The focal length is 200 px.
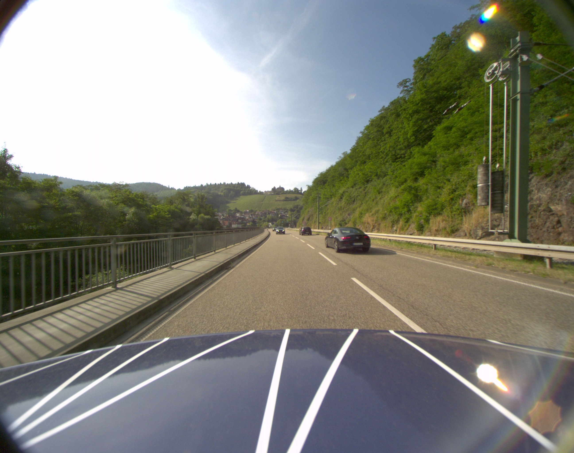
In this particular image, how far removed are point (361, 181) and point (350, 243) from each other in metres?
43.9

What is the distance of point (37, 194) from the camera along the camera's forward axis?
2660 centimetres

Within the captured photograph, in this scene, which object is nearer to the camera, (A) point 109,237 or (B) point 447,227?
(B) point 447,227

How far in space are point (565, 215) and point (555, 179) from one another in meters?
2.36

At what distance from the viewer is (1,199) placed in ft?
64.1

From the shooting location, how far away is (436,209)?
20.8 metres

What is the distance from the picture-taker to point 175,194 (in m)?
71.1

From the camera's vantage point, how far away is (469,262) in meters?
7.01

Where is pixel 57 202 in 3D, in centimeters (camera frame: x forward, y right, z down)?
(2474, -2830, -323)

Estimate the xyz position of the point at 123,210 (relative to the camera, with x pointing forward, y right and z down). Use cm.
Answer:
(3348, -2729, -312)

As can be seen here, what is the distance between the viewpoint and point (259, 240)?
75.9 feet

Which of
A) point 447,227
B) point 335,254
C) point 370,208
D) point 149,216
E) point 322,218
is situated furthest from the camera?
point 322,218

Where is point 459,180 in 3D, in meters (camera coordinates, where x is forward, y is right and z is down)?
(18.39, 15.61, -4.42)

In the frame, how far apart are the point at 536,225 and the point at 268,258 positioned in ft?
52.4

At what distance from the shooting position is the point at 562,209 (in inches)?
432

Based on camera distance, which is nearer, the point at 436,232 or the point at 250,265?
the point at 250,265

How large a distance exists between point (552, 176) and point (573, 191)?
5.68 ft

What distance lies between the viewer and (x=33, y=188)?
986 inches

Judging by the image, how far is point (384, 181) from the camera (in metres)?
40.1

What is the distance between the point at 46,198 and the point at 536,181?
156 feet

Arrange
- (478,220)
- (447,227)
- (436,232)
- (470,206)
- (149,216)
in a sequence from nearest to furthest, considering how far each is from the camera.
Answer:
1. (478,220)
2. (470,206)
3. (447,227)
4. (436,232)
5. (149,216)

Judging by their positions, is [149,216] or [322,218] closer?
[149,216]

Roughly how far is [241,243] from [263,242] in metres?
3.93
